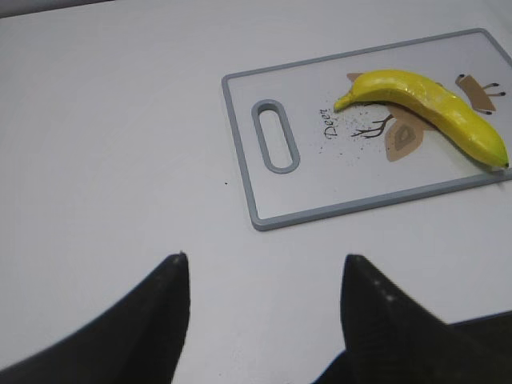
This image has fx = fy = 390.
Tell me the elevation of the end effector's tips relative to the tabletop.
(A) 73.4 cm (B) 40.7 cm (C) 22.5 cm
C
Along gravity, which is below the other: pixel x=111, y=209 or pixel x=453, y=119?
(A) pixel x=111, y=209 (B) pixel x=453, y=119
A
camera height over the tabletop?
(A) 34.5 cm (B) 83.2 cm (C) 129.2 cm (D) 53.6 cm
A
